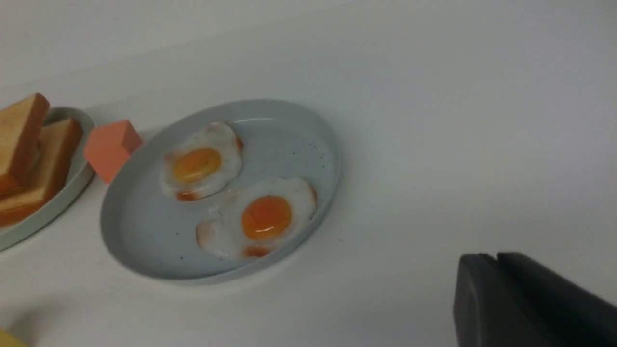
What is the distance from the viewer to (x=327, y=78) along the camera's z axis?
1.436 ft

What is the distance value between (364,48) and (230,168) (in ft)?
0.690

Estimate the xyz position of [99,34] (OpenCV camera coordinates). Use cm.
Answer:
(-26.7, -18.0, 53.8)

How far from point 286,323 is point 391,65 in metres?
0.277

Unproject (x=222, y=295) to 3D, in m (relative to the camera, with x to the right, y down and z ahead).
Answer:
(-0.062, 0.074, 0.285)

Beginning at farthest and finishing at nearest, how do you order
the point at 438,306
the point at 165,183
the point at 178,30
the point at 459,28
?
the point at 178,30
the point at 459,28
the point at 165,183
the point at 438,306

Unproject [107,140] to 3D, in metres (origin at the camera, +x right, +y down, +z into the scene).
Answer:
(-0.176, -0.034, 0.368)

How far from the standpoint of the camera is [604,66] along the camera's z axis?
369 millimetres

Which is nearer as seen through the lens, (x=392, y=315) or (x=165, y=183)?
(x=392, y=315)

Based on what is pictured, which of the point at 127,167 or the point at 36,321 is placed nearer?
the point at 36,321

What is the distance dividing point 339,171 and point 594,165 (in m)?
0.174

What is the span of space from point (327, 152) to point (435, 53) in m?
0.169

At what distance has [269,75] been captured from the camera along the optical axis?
464mm

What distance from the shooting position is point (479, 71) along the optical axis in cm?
39.7

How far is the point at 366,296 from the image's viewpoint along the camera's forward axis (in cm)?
26.6

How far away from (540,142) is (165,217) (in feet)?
0.943

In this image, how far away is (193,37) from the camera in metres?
0.554

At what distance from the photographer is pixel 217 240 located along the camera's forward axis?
1.003 feet

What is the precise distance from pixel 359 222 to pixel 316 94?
166 mm

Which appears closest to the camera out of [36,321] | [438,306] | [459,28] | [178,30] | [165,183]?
[438,306]

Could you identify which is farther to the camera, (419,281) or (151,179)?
(151,179)

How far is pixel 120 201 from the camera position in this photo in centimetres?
34.7

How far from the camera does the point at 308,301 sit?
27.0 centimetres
